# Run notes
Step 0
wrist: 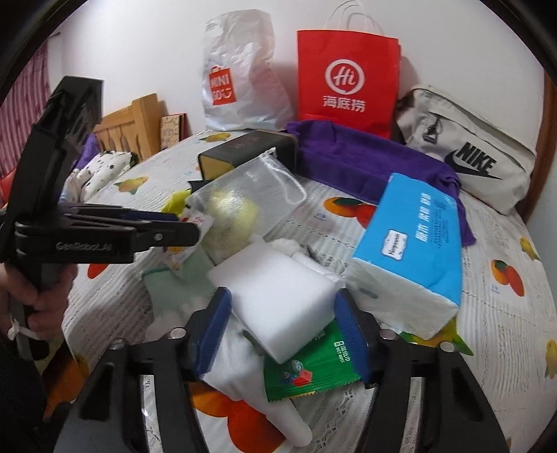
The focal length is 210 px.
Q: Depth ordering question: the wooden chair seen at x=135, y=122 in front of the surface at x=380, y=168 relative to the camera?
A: no
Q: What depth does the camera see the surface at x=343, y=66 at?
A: 33.8 cm
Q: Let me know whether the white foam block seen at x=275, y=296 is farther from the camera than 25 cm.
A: no
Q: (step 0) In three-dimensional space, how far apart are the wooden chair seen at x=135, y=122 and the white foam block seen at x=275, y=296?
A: 107.4 cm
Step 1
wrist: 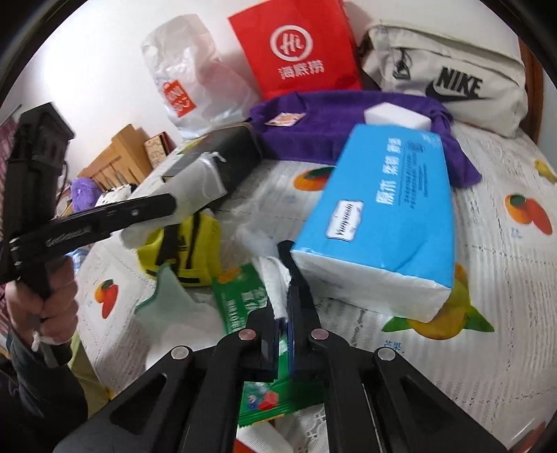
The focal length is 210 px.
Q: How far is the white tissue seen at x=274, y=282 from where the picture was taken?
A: 12.3 cm
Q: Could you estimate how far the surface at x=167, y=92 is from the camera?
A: 37.1 cm
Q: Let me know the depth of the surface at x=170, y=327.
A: 15.7 cm
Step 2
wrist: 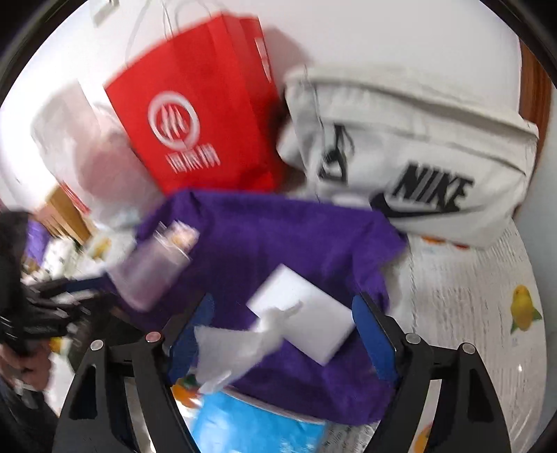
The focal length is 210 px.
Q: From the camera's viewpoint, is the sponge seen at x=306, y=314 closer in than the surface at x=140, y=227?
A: yes
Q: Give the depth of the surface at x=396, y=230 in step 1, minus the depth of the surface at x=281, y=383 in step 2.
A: -5.4 cm
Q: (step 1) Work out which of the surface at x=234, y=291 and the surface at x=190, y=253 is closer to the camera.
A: the surface at x=234, y=291
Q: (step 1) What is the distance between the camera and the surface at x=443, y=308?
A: 11.0 cm
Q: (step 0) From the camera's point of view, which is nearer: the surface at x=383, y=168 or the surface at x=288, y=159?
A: the surface at x=288, y=159
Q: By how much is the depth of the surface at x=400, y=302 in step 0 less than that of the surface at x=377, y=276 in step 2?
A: 4.6 cm
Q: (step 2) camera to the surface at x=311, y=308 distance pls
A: 16.2 cm
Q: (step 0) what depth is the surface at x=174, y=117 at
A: 72.8 cm
